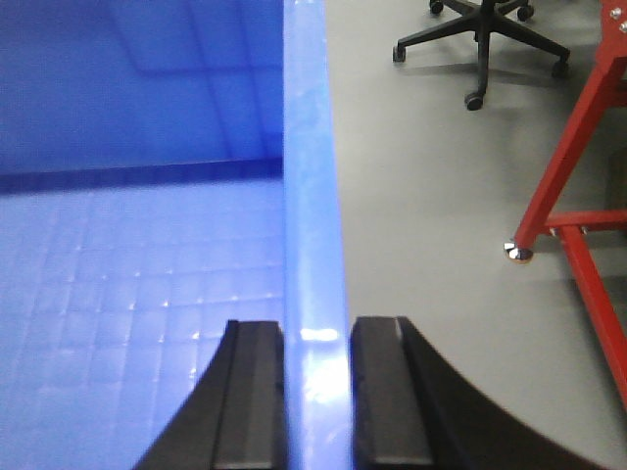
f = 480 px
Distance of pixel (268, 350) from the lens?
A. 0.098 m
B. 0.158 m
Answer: A.
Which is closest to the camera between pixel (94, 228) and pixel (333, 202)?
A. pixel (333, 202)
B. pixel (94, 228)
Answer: A.
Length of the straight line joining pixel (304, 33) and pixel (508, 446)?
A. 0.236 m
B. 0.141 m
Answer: B.
